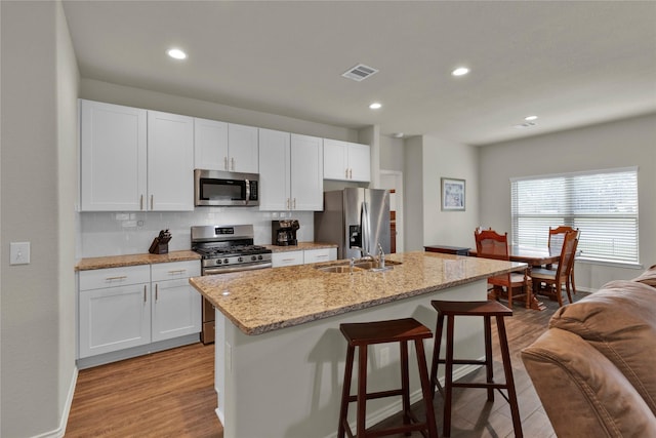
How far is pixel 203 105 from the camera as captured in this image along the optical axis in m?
3.84

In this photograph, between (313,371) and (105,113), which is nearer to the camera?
(313,371)

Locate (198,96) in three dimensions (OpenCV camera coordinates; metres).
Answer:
(-1.45, -1.36, 3.68)

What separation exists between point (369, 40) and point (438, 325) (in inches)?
83.2

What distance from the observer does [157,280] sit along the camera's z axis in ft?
9.99

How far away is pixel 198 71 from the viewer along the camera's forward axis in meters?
3.02

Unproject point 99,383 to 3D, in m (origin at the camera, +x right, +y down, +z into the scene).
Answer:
(-1.76, 1.27, 2.55)

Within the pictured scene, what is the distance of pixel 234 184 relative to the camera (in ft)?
12.2

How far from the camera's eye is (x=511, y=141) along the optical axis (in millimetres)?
6027

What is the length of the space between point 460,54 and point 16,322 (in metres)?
3.51

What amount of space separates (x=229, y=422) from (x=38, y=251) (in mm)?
1395

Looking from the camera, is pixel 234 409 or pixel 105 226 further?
pixel 105 226

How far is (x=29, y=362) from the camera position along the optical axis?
5.91 ft

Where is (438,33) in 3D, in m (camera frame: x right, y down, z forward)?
(0.81, -1.36, 2.42)

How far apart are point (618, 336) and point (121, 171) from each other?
3587mm

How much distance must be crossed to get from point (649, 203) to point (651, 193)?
0.14 metres

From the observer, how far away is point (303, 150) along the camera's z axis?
430cm

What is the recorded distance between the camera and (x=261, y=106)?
4008mm

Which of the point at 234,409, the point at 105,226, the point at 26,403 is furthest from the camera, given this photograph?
the point at 105,226

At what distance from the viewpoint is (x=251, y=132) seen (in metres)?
3.86

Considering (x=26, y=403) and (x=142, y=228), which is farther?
(x=142, y=228)

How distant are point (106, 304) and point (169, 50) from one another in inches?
85.5

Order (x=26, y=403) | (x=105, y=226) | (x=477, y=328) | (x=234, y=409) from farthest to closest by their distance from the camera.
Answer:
1. (x=105, y=226)
2. (x=477, y=328)
3. (x=26, y=403)
4. (x=234, y=409)
